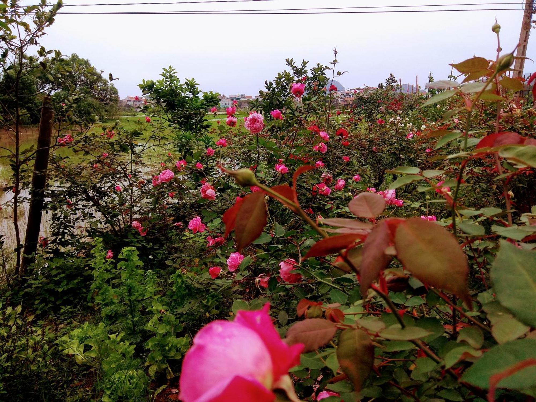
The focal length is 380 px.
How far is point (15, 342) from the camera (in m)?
1.987
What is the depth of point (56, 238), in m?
3.205
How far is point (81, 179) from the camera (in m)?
3.127
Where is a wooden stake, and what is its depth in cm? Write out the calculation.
Position in the image: (38, 184)
Endpoints: (23, 272), (49, 97)
Apparent span = sqrt((49 - 23)**2 + (272 - 97)**2) = 177 px
Real span ~ 140.0 cm
Depth = focal length * real span / apparent span = 380 * 140.0 / 177 = 300.6 cm
